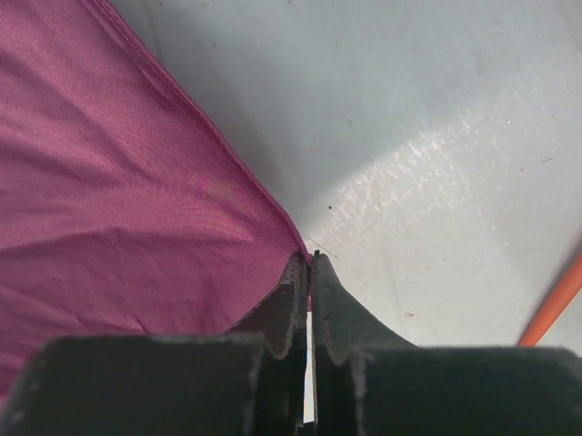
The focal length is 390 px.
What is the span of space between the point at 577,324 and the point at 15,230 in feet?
0.95

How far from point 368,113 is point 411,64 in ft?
0.07

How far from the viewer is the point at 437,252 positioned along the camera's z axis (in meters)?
0.17

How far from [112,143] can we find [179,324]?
0.12 meters

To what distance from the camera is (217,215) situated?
180 millimetres

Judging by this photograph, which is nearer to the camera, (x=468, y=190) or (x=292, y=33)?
(x=292, y=33)

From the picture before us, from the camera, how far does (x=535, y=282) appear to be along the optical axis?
0.562 feet

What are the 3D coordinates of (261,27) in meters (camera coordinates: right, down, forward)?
(-0.010, -0.064, 0.132)

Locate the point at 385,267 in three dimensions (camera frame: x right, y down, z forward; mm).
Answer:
(45, 23, 184)

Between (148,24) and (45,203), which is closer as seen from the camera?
(148,24)

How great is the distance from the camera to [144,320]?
239 mm

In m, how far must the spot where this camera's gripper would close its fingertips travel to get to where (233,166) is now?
0.05

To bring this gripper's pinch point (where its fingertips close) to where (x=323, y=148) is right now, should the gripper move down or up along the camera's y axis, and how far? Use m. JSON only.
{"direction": "up", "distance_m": 0.044}

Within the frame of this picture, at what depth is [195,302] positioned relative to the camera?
8.66 inches

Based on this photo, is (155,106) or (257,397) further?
(155,106)

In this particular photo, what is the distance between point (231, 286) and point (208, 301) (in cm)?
2.1

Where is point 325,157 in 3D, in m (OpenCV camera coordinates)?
(0.014, -0.024, 0.156)

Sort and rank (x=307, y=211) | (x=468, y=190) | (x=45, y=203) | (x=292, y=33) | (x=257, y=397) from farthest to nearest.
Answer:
(x=45, y=203) → (x=307, y=211) → (x=468, y=190) → (x=292, y=33) → (x=257, y=397)

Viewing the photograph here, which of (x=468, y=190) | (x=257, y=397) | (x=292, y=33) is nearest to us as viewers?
(x=257, y=397)

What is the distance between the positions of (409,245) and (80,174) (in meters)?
0.15

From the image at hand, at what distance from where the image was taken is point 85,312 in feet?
0.80

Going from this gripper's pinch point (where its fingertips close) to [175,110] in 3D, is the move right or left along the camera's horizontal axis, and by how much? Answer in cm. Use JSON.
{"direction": "left", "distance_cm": 5.2}

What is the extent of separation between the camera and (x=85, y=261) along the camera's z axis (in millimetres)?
218

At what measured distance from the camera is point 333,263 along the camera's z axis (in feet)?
0.62

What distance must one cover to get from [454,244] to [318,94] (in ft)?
0.29

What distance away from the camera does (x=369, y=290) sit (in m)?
0.19

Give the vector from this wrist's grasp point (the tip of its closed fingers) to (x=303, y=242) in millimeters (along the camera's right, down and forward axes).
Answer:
(-1, -6, 35)
